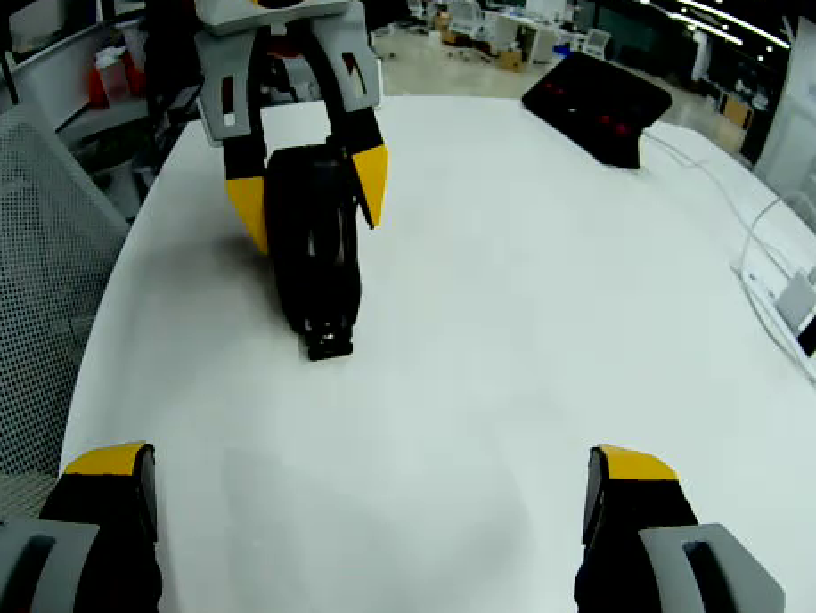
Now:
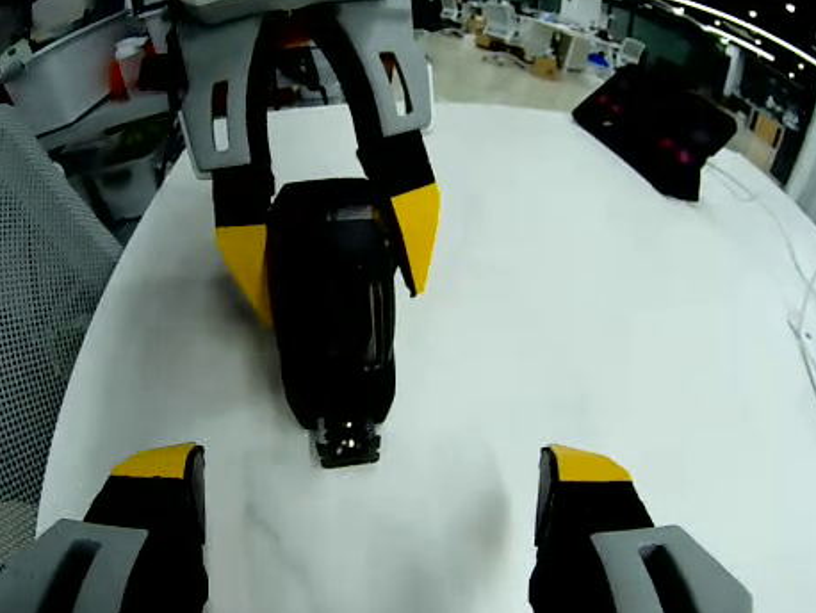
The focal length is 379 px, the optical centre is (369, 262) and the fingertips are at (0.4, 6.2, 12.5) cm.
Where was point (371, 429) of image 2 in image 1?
[345, 325]
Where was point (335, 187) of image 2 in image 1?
[312, 150]
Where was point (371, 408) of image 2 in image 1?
[344, 307]
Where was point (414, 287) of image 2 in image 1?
[372, 221]
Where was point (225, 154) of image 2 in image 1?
[232, 127]
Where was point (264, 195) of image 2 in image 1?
[260, 157]
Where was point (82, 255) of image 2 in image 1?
[93, 234]
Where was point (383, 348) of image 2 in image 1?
[349, 257]
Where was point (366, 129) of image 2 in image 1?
[333, 109]
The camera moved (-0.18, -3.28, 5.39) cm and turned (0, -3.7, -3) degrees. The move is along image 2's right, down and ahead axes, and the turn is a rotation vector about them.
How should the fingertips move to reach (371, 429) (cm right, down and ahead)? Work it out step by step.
In image 1: (345, 325)
Lens distortion: too large to triangulate
Estimated depth ~ 14.4 cm
Right of the camera ~ 0.1 cm
Down from the camera ~ 6.9 cm
From the fingertips = (right, down, depth) - fingertips = (0.1, 6.9, 14.4) - (0.4, 6.2, 12.5) = (-0.3, 0.7, 1.9) cm
Would closing now pinch that exact spot? no
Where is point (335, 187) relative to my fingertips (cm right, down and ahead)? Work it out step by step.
In image 1: (312, 150)
Lens distortion: too large to triangulate
Estimated depth ~ 14.5 cm
Right of the camera = (x - centre x) * depth / focal length = (335 - 369) * 14.5 / 379 = -1.3 cm
Down from the camera = (y - centre y) * depth / focal length = (187 - 262) * 14.5 / 379 = -2.9 cm
From the fingertips = (right, down, depth) - fingertips = (-1.3, -2.9, 14.5) - (0.4, 6.2, 12.5) = (-1.7, -9.1, 2.0) cm
Would closing now pinch that exact spot? no
